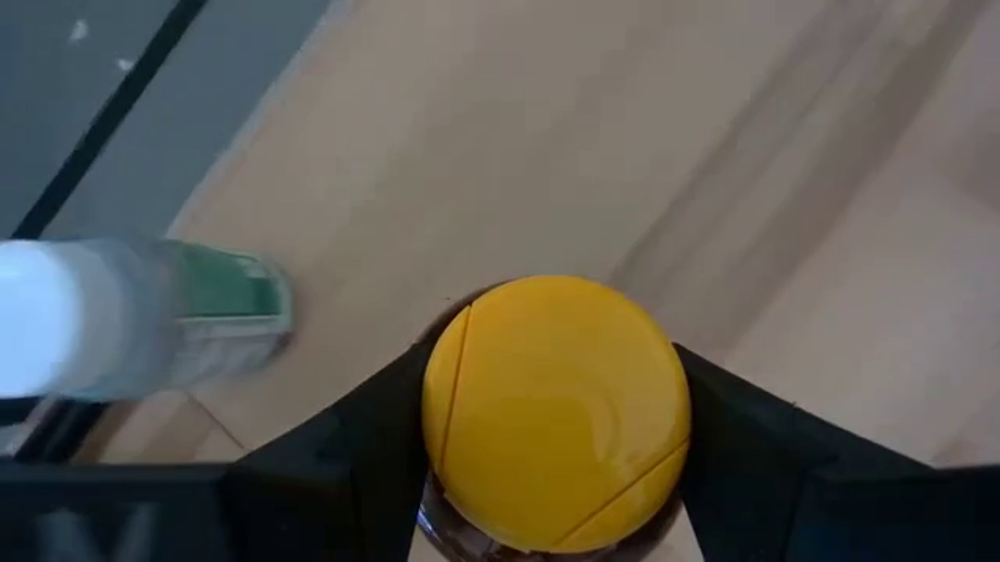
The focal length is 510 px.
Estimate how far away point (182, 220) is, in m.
0.279
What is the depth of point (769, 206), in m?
0.278
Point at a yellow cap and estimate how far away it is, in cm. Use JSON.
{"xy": [557, 406], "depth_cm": 8.4}
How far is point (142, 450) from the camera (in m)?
0.320
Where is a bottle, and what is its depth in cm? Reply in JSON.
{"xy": [136, 319], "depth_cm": 17.2}
